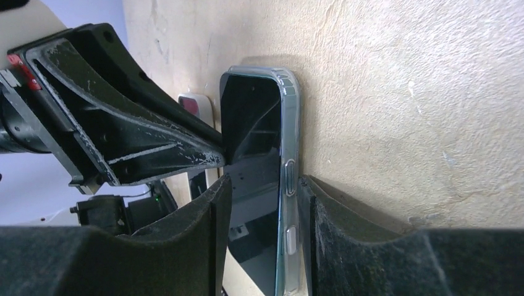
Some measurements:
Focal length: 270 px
> How far apart are the jaw tips and the phone @ (259, 89)? Roughly is fine.
2 inches in a straight line.
